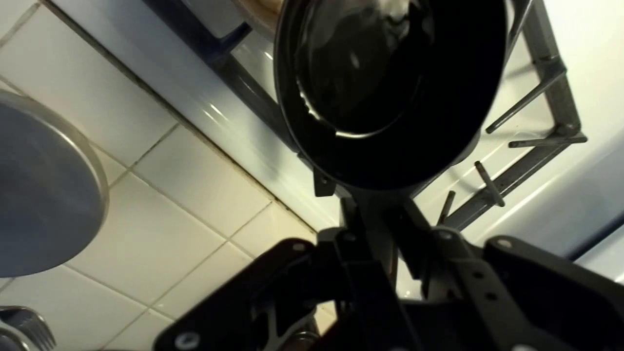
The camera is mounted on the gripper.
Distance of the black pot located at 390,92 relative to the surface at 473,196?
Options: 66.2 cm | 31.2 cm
31.2 cm
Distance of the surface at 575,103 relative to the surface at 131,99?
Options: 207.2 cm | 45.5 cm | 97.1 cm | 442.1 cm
45.5 cm
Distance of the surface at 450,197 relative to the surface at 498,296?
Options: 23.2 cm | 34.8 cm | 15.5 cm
34.8 cm
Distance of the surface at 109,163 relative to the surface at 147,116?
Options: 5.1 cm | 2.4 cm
5.1 cm
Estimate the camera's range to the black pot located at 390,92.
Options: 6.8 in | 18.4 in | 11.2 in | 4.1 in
6.8 in
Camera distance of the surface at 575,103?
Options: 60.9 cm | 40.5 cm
40.5 cm
